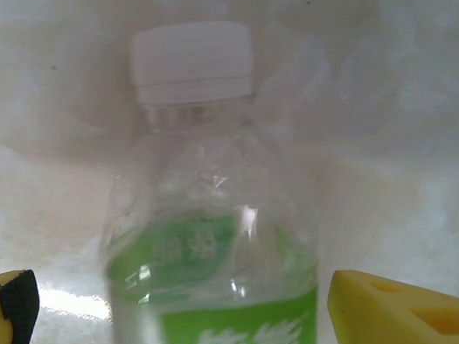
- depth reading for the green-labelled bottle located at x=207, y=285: 11cm
